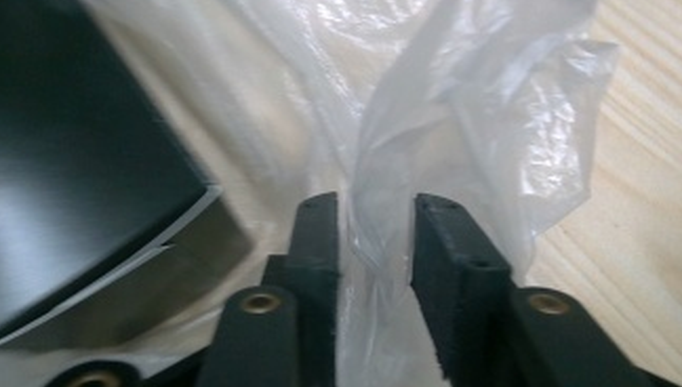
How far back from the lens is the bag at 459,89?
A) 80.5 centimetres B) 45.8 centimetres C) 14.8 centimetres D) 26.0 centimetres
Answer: C
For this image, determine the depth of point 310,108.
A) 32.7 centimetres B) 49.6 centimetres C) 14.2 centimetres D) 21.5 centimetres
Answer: C
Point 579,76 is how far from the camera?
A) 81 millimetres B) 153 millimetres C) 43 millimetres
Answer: B
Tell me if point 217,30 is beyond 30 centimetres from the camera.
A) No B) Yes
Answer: A
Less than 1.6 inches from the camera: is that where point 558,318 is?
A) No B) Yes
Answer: A
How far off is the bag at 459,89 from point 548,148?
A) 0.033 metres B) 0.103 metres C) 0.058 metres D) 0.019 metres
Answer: A
